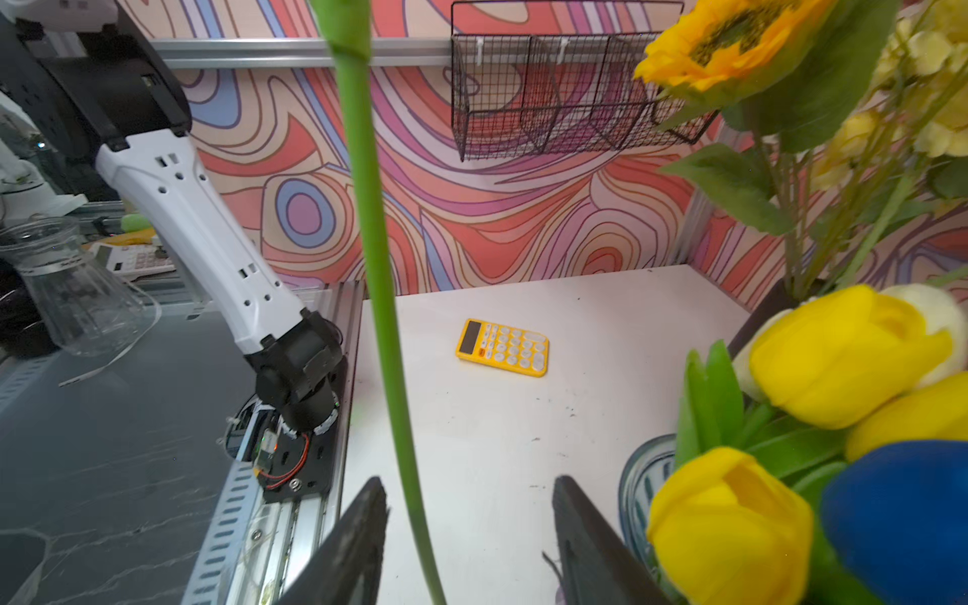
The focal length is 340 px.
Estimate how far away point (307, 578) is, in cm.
6.0
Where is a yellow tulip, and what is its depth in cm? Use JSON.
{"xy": [731, 524], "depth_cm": 8.2}
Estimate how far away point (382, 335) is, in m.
0.065
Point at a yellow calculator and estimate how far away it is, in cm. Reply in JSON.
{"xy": [505, 347], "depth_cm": 53.9}
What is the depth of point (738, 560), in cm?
8.1
